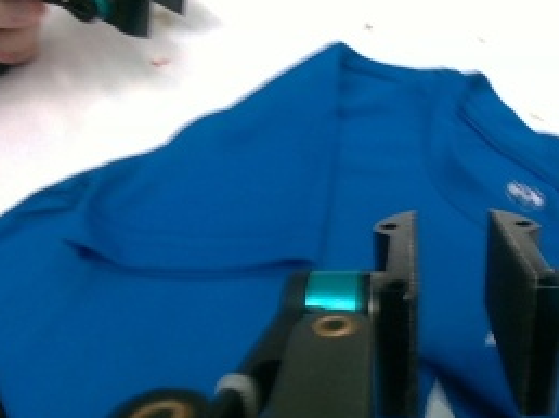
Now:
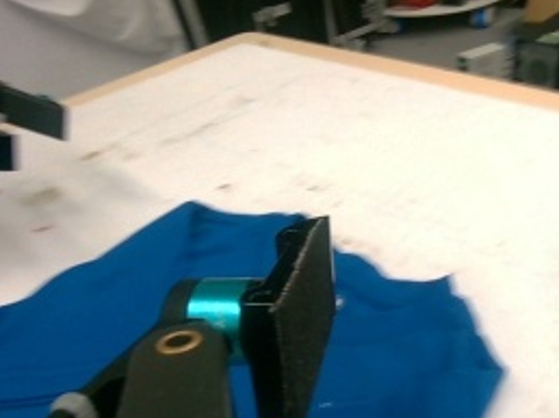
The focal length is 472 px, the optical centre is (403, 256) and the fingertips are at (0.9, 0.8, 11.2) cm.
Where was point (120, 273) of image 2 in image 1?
[260, 130]
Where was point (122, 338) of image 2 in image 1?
[261, 217]
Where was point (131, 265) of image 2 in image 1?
[272, 120]
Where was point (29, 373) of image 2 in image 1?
[172, 241]
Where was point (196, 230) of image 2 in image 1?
[344, 80]
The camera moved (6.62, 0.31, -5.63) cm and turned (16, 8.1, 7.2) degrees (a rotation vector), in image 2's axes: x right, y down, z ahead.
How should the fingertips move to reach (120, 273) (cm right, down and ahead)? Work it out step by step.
Same point in image 1: (260, 130)
Lens distortion: small
Corrected for the turn = (260, 130) rotated by (-16, -8.1, -7.2) degrees = (182, 285)
Disparity in x = 182 - 120 = 62 px
Pixels from centre = 182 - 403 = -221 px
Depth = (focal length · move right - pixels from centre · move ahead) / disparity = (472 · 6.62 - (-221) · (-5.63)) / 62 = (3124.64 - 1244.23) / 62 = 1880.41 / 62 = 30.3 cm
Right of the camera = (x - centre x) · depth / focal length = (120 - 403) · 30.3 / 472 = -18.2 cm
Down from the camera = (y - centre y) · depth / focal length = (273 - 256) · 30.3 / 472 = 1.1 cm
Offset = (right, down, depth) - fingertips = (-18.2, 1.1, 30.3) - (0.9, 0.8, 11.2) = (-19.1, 0.3, 19.1) cm
If I closed now, would that point be between the fingertips? no
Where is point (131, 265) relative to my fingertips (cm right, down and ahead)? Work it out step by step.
Same point in image 1: (272, 120)
Lens distortion: small
Corrected for the turn = (272, 120) rotated by (-16, -8.1, -7.2) degrees = (194, 274)
Disparity in x = 194 - 131 = 63 px
Pixels from centre = 194 - 403 = -209 px
Depth = (focal length · move right - pixels from centre · move ahead) / disparity = (472 · 6.62 - (-209) · (-5.63)) / 63 = (3124.64 - 1176.67) / 63 = 1947.97 / 63 = 30.9 cm
Right of the camera ≈ -18.0 cm
Down from the camera ≈ 0.6 cm
Offset = (right, down, depth) - fingertips = (-18.0, 0.6, 30.9) - (0.9, 0.8, 11.2) = (-18.9, -0.2, 19.7) cm
If I closed now, would that point be between the fingertips? no
